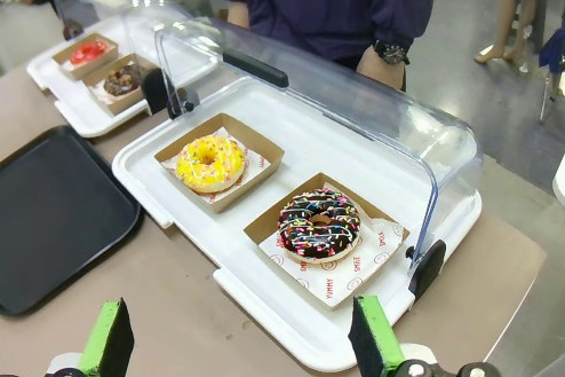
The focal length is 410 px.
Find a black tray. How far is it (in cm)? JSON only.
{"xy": [46, 213], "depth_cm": 57.0}
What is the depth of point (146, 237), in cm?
52.3
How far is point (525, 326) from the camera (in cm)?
113.3
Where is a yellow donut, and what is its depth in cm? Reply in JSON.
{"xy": [212, 163], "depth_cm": 55.8}
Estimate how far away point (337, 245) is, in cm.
44.2
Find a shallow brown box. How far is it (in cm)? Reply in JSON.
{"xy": [237, 128], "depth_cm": 61.5}
